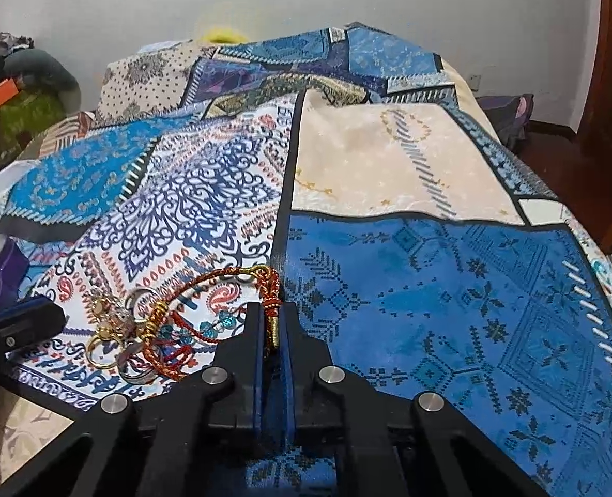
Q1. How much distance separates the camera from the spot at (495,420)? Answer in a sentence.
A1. That's 9.4 cm.

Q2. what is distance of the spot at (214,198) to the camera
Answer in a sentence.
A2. I'd estimate 19.4 cm.

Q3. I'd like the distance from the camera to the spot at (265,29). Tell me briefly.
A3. 119.3 cm or so.

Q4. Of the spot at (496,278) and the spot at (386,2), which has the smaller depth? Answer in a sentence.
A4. The spot at (496,278) is nearer.

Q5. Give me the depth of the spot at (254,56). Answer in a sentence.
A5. The depth is 63.4 cm.

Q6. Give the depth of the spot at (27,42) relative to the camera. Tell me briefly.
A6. 90.9 cm from the camera.

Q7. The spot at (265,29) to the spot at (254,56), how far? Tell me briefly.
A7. Looks like 78.3 cm.

